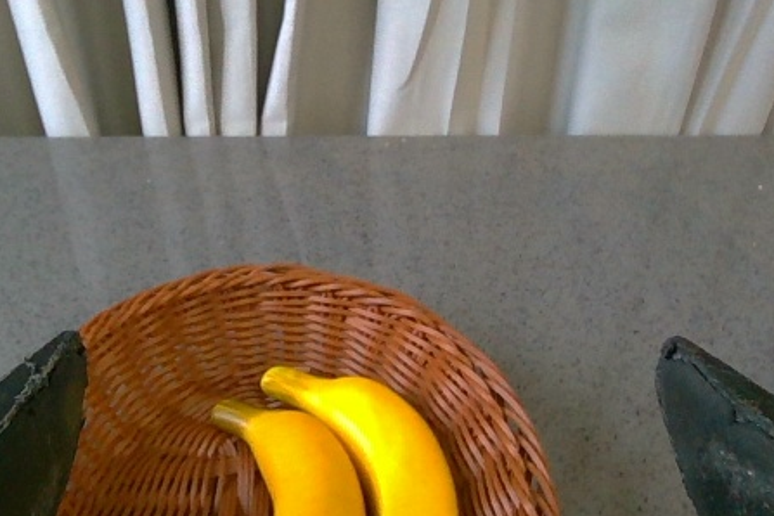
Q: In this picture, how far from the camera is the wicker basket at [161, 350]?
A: 36.4 centimeters
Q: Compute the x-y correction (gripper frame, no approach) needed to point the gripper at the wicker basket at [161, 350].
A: left: 9.0 centimeters; down: 18.1 centimeters
